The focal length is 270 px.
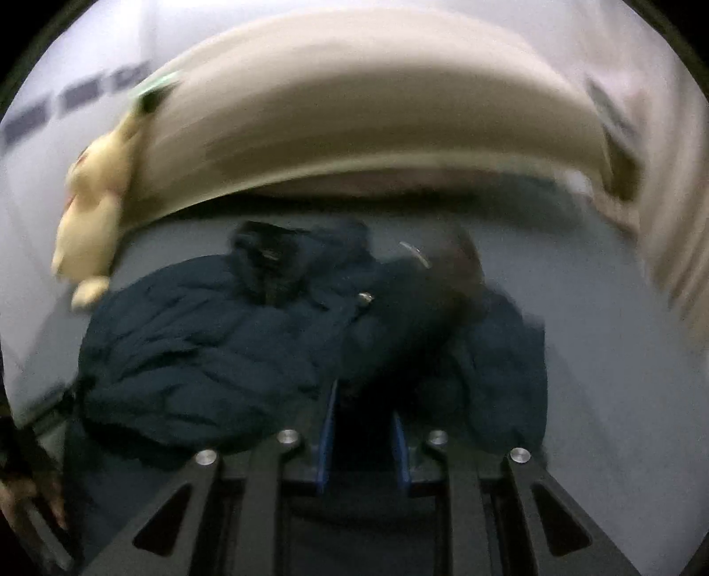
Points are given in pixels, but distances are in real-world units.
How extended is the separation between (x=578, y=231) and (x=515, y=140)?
23.6cm

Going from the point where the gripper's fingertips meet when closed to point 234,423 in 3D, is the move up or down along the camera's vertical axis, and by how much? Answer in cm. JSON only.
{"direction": "down", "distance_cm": 5.0}

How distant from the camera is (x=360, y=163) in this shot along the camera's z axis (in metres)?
0.398

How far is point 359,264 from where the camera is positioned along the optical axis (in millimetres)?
298

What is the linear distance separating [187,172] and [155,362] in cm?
41.2

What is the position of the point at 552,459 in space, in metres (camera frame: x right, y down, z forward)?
(0.163, 0.125, 0.159)

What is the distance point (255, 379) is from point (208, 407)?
4.7 centimetres

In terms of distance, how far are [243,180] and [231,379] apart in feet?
1.264

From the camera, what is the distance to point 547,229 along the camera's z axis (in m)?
0.389

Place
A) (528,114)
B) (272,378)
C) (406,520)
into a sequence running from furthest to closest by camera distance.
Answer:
(528,114)
(272,378)
(406,520)

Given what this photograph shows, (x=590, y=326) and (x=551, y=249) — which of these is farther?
(x=551, y=249)

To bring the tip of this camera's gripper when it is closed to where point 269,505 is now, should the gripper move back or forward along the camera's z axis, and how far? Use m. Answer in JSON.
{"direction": "back", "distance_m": 0.078}

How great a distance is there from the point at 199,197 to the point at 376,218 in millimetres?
362

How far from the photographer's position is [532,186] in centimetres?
53.0

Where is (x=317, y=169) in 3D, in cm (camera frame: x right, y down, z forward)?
(-6.9, -23.7, 41.3)

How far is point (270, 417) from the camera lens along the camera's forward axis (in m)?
0.184

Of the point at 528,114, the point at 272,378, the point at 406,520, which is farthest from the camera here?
the point at 528,114

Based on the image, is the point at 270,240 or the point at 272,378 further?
the point at 270,240

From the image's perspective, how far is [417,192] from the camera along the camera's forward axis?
1.478ft

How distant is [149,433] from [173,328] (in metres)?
0.111

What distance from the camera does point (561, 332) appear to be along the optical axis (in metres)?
0.239

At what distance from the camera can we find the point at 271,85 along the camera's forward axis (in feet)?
0.996

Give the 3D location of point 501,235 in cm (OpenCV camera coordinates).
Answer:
(21.9, -11.4, 36.4)

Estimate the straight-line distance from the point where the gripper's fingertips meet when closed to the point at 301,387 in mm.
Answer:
88

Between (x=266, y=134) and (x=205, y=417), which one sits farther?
(x=266, y=134)

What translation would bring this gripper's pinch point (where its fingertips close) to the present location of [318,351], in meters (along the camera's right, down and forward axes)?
(-0.034, -0.001, 0.098)

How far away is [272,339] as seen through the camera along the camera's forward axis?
237mm
